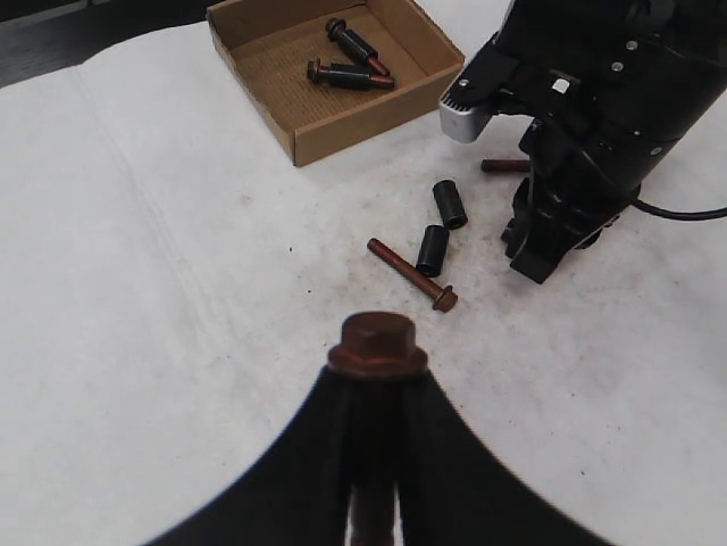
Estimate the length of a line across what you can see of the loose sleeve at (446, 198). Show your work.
Actual size ≈ 3.7 cm
Opposite edges: (441, 181), (457, 229)
Size in the image = √((457 − 441)² + (229 − 181)²) = 51 px
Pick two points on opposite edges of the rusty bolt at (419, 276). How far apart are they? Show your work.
Actual size ≈ 7.2 cm
Opposite edges: (378, 239), (453, 307)
Size in the image = √((453 − 378)² + (307 − 239)²) = 101 px
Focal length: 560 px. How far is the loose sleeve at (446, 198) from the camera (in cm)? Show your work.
Distance from the camera = focal length × actual size ÷ size in the image = 560 × 3.7 ÷ 51 = 40.6 cm
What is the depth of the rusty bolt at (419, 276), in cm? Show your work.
Distance from the camera = focal length × actual size ÷ size in the image = 560 × 7.2 ÷ 101 = 39.9 cm
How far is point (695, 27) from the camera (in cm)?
24.2
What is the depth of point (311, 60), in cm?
49.1
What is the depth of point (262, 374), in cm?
34.8
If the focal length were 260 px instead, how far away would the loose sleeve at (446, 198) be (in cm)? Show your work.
Distance from the camera = focal length × actual size ÷ size in the image = 260 × 3.7 ÷ 51 = 18.9 cm
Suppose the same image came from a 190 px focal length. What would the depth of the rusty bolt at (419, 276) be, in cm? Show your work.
Distance from the camera = focal length × actual size ÷ size in the image = 190 × 7.2 ÷ 101 = 13.5 cm
